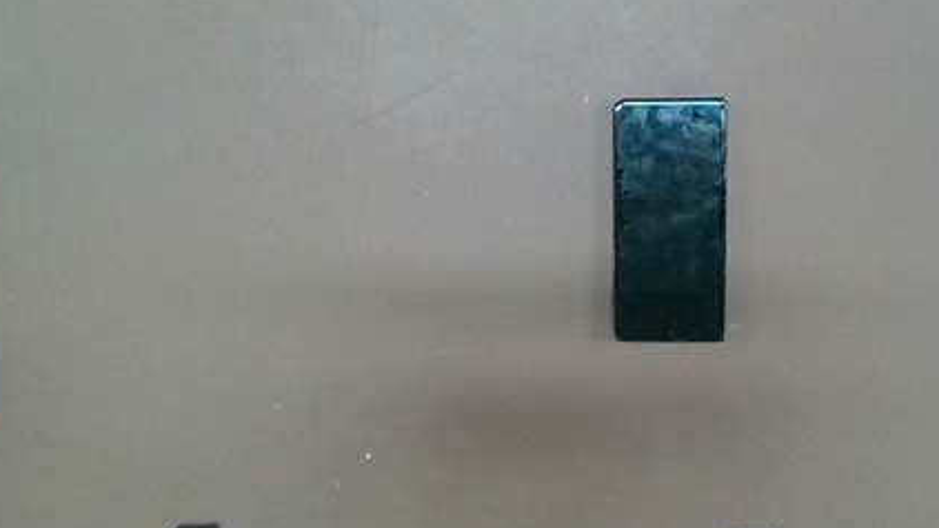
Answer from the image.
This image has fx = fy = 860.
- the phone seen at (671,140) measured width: 71 millimetres.
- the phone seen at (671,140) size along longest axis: 155 millimetres.
